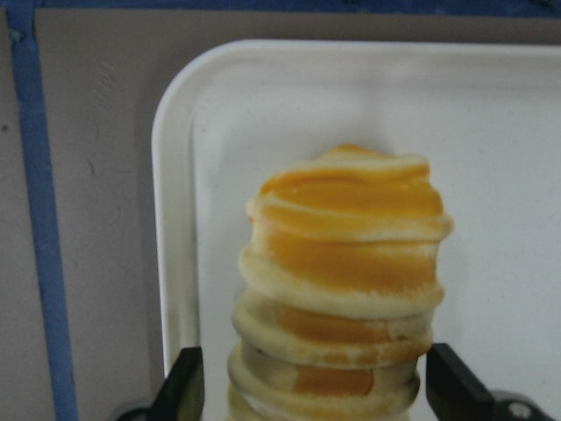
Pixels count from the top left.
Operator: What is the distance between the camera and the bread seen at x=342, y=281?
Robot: 114 millimeters
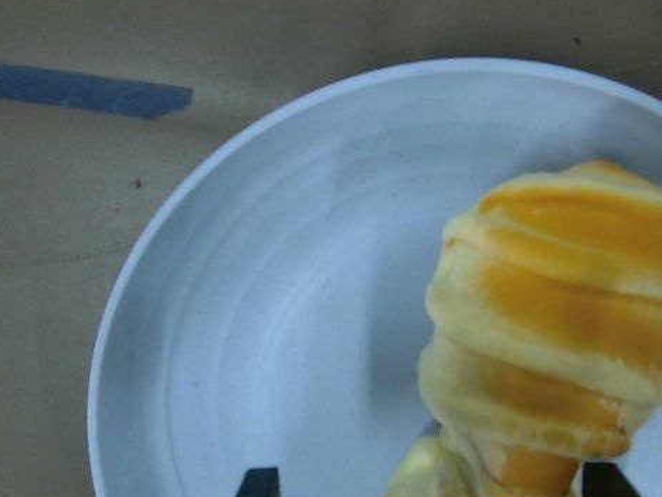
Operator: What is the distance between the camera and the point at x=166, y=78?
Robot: 191 millimeters
